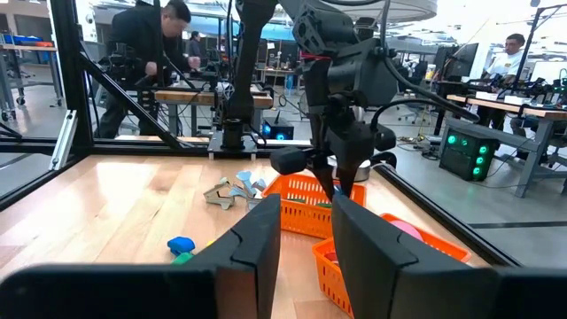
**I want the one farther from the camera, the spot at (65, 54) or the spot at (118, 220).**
spot at (65, 54)

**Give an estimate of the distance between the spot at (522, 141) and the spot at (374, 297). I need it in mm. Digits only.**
3650

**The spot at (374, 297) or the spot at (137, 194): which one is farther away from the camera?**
spot at (137, 194)

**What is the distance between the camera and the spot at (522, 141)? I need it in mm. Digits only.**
2843

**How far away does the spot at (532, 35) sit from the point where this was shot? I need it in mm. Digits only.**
3100

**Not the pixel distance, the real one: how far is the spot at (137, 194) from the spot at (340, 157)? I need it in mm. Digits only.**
369

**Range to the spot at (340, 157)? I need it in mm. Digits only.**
386

